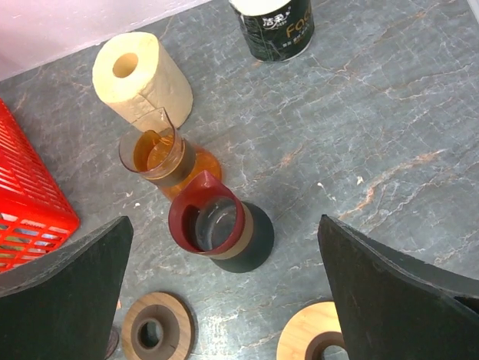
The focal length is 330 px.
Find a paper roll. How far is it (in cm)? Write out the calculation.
Pixel: (140, 81)
Opposite edges: (111, 107), (173, 61)
Apparent size = sqrt((173 - 111)^2 + (107 - 61)^2) = 77 px
Actual size ≈ 10.7 cm
Distance = focal length * actual size / apparent size = 330 * 10.7 / 77 = 45.9 cm
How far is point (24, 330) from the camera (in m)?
0.072
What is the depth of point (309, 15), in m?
0.450
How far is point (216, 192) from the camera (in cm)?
33.8
